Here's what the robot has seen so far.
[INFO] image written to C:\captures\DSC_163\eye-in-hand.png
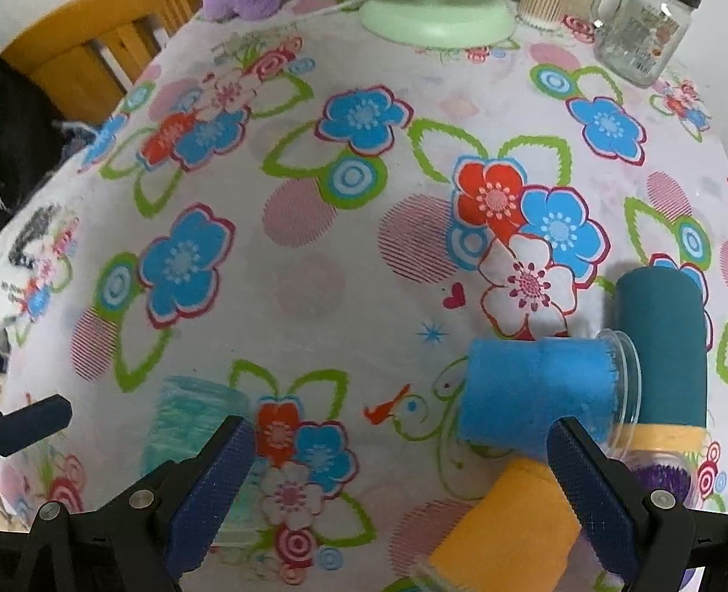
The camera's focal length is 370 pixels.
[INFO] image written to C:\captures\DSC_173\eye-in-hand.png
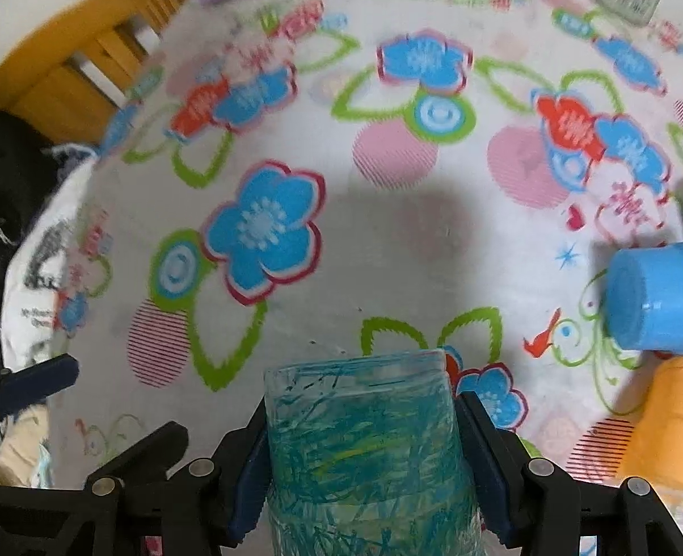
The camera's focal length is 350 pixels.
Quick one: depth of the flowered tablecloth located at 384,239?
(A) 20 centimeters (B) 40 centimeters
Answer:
A
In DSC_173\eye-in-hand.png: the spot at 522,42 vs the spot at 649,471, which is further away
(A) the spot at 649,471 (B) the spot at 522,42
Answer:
B
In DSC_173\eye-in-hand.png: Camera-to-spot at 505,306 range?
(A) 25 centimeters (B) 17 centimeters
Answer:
B
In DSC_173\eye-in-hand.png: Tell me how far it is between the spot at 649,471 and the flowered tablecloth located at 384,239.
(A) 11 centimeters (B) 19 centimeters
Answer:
B
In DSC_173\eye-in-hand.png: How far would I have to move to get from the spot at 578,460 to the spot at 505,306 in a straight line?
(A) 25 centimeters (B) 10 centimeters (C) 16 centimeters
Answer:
B
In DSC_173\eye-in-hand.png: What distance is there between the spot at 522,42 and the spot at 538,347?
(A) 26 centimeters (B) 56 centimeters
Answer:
A
